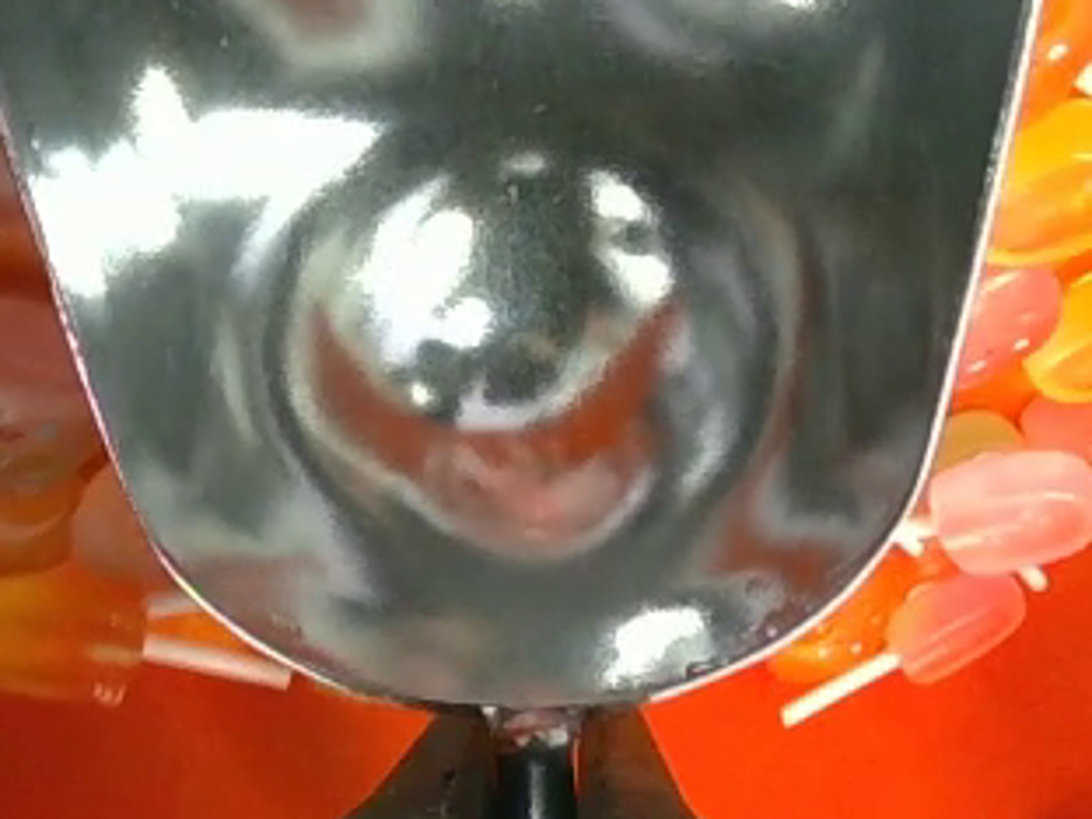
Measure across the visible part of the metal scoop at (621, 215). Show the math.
Physical span ≈ 5.8 cm
Edge pixels: (33, 215), (988, 215)
Span in pixels = 988 − 33 = 955 px
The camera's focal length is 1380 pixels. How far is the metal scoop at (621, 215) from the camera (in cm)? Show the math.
Depth = focal length × physical span ÷ span in pixels = 1380 × 5.8 ÷ 955 = 8.4 cm
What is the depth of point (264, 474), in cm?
9.7
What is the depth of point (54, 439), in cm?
13.2
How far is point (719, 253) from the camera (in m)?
0.088
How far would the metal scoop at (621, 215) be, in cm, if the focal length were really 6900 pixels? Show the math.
Depth = focal length × physical span ÷ span in pixels = 6900 × 5.8 ÷ 955 = 41.9 cm
